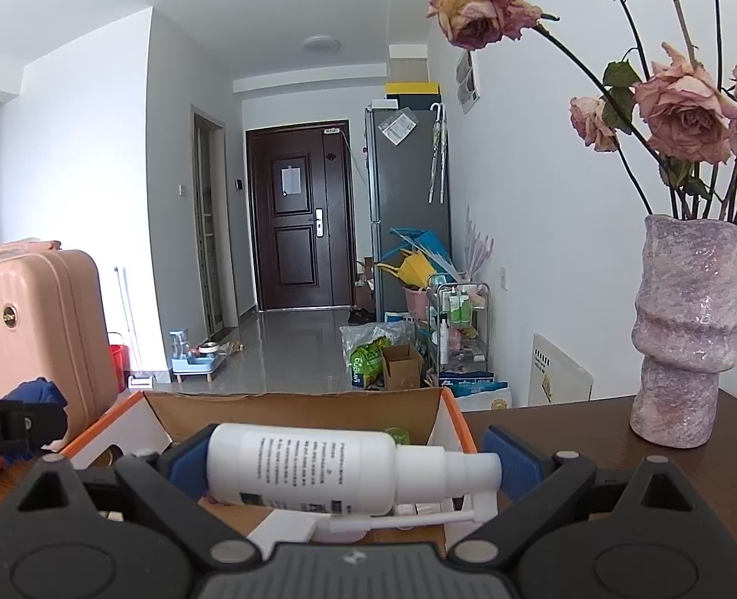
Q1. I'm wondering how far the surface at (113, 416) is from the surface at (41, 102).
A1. 3.37 m

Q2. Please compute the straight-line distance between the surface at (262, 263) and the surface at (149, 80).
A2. 2.67 m

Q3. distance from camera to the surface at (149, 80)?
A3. 2.27 m

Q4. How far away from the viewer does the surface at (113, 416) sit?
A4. 0.34 m

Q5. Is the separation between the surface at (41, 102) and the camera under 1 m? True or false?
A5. false

